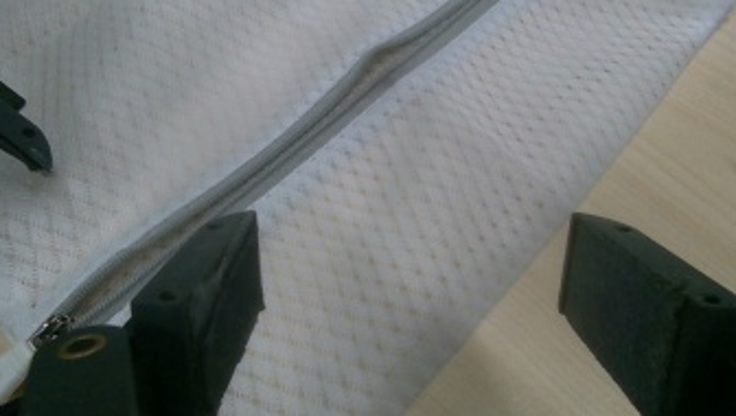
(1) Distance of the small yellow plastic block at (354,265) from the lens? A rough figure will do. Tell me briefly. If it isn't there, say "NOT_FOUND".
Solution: NOT_FOUND
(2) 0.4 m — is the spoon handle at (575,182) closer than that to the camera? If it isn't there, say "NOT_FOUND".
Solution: NOT_FOUND
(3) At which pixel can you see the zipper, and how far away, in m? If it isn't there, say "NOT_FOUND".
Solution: (342,108), 0.19 m
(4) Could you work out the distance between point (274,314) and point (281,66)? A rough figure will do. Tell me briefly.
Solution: I'd say 0.10 m.
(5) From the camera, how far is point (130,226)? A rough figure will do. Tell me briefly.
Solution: Point (130,226) sits about 0.17 m away.
